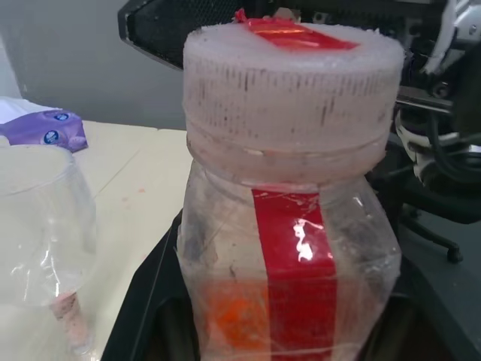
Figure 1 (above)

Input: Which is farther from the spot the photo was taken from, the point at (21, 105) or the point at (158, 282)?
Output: point at (21, 105)
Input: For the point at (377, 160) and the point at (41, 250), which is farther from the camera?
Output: point at (41, 250)
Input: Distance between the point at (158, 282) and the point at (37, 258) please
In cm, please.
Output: 14.7
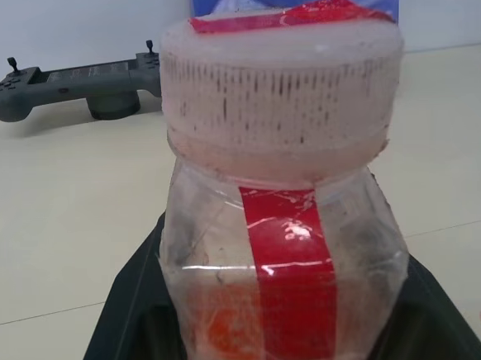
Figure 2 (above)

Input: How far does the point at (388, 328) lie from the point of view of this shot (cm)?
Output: 6.7
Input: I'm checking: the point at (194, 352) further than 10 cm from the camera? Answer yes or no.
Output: no
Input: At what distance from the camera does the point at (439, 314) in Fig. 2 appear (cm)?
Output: 6.3
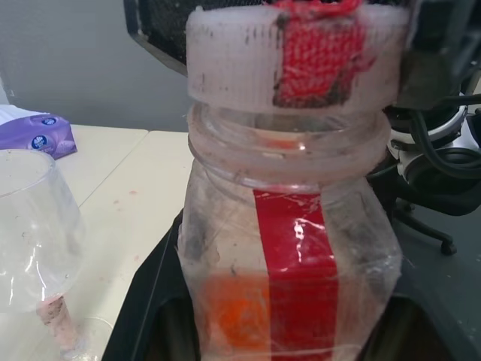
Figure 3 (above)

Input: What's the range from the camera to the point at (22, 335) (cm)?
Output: 26.3
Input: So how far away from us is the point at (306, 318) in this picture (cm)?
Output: 6.0
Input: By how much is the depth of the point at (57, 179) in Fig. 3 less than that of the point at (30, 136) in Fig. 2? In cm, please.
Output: 22.7
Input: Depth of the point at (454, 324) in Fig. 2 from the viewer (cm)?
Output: 6.2
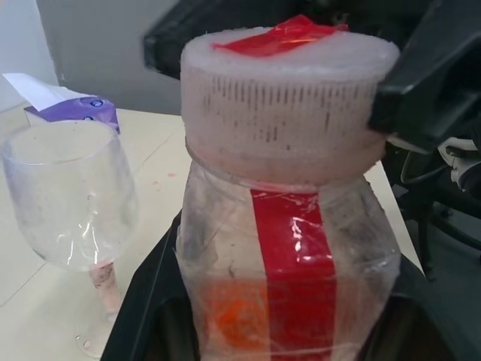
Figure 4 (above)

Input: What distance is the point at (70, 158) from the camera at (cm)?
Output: 17.6
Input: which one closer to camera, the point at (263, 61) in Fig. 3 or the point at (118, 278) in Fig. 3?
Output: point at (263, 61) in Fig. 3
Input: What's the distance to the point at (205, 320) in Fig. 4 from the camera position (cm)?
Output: 6.0
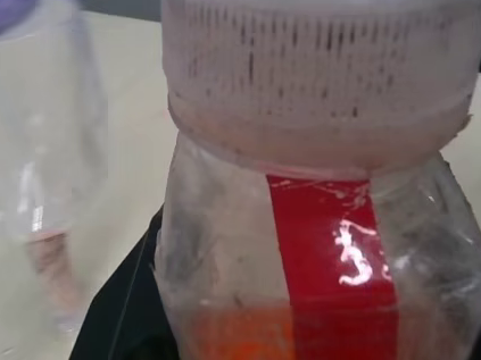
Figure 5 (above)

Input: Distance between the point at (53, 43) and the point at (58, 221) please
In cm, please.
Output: 7.6
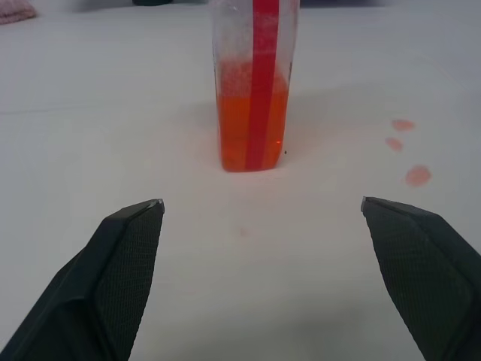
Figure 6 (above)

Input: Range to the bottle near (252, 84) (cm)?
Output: 16.8
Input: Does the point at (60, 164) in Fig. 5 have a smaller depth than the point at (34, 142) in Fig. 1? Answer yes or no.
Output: yes
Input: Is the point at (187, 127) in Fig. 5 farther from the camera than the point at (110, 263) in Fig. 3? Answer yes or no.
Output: no
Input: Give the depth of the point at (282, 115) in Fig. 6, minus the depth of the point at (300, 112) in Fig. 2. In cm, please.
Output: 12.0
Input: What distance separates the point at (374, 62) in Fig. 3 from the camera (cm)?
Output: 6.4
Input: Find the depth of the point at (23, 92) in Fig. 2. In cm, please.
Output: 37.1
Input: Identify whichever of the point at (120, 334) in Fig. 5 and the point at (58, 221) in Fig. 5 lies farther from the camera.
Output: point at (58, 221) in Fig. 5
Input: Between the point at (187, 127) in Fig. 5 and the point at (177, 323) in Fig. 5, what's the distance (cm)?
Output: 2.6
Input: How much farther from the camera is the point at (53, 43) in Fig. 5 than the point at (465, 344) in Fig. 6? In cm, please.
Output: 9.7
